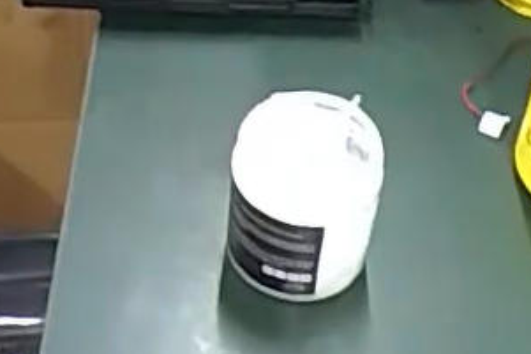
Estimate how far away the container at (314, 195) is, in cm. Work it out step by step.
Opposite edges: (305, 89), (305, 302)
True size ≈ 10.9 cm
Size in the image = 302 - 89 = 213 px
Focal length ≈ 990 px
Distance from the camera = focal length · true size / size in the image = 990 · 10.9 / 213 = 50.7 cm
